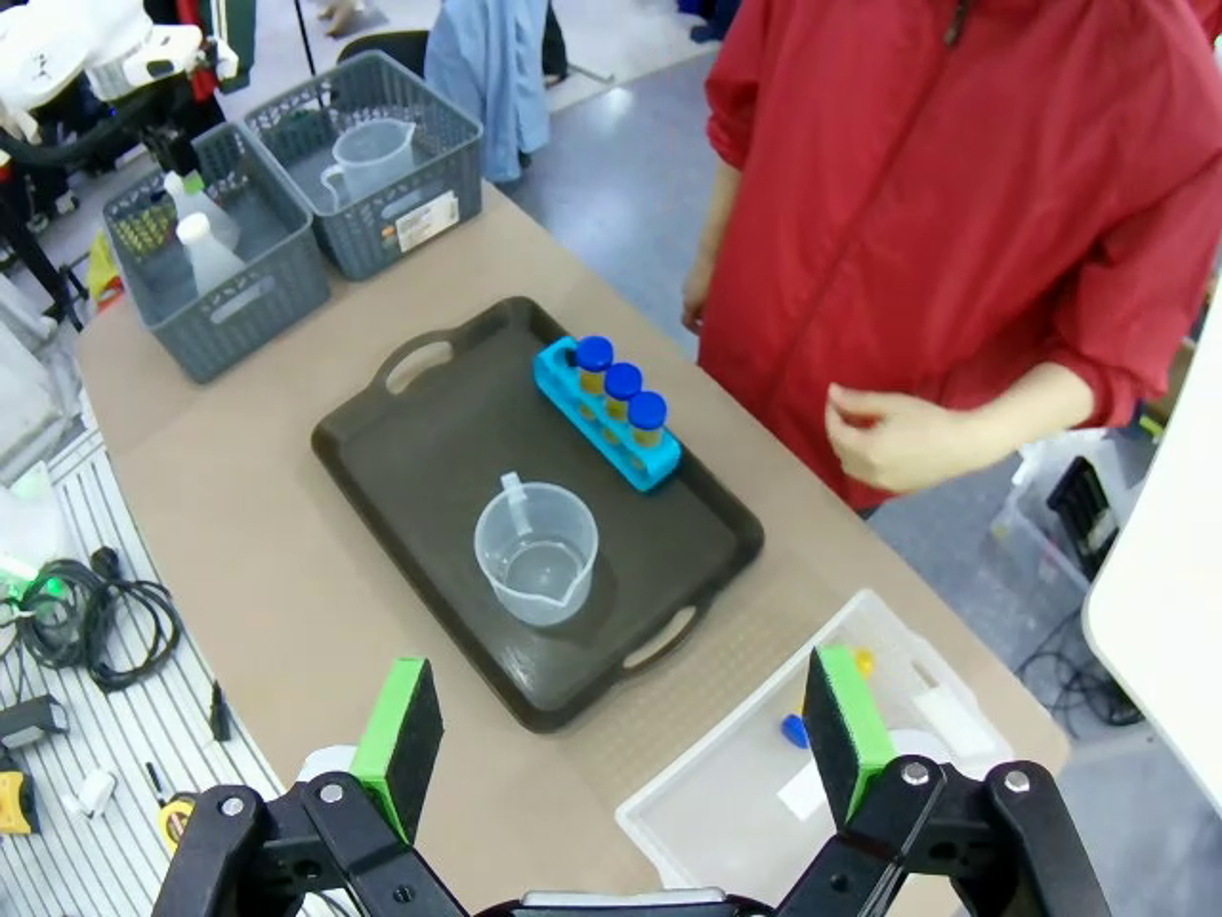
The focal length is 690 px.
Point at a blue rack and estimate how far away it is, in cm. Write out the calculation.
Position in the image: (646, 467)
Edge pixels: (542, 351), (666, 475)
Apparent size = sqrt((666 - 542)^2 + (475 - 351)^2) = 175 px
Actual size ≈ 17.6 cm
Depth = focal length * actual size / apparent size = 690 * 17.6 / 175 = 69.4 cm
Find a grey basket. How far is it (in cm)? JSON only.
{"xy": [367, 234], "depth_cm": 72.8}
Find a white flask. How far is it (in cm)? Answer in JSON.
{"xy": [197, 201], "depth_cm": 71.3}
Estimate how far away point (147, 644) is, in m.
0.708
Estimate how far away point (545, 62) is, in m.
2.250
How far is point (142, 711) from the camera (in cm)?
67.3
